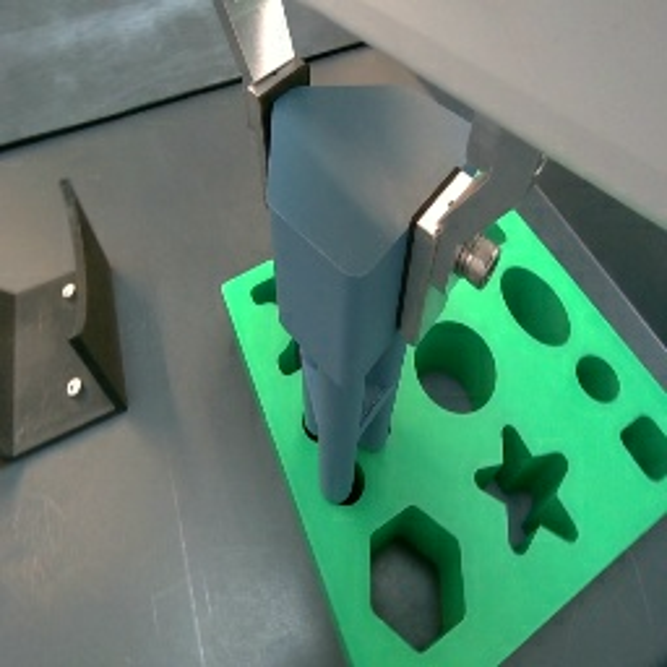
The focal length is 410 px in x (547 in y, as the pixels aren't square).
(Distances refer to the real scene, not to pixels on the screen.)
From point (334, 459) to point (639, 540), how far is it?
0.733ft

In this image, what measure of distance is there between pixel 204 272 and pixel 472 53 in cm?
32.2

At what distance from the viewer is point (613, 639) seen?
24.0 cm

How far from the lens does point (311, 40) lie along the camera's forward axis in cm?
50.5

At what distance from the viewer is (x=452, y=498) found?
0.226m

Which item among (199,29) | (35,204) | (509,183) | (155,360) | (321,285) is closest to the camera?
(509,183)

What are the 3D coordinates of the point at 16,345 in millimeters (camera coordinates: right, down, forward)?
(-248, 7, 324)

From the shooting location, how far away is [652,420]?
0.247 metres

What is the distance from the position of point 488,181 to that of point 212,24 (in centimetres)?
47.5

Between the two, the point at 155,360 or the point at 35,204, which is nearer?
the point at 155,360

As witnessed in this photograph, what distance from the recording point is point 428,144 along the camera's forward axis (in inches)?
5.09

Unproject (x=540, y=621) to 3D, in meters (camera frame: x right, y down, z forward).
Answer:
(0.106, 0.107, 0.199)

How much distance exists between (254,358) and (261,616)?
0.119 metres

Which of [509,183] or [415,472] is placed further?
[415,472]

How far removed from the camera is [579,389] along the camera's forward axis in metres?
0.256

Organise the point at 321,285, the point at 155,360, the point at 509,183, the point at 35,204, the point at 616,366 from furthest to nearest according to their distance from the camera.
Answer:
the point at 35,204
the point at 155,360
the point at 616,366
the point at 321,285
the point at 509,183

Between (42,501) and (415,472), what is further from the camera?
(42,501)

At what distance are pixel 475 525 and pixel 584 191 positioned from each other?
27.7 centimetres

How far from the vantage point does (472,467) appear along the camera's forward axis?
0.234 metres

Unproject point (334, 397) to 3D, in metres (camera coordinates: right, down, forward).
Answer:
(0.003, 0.018, 0.155)

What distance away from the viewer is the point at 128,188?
41.1cm

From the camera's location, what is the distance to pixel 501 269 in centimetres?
29.9

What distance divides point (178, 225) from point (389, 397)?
27.5 cm
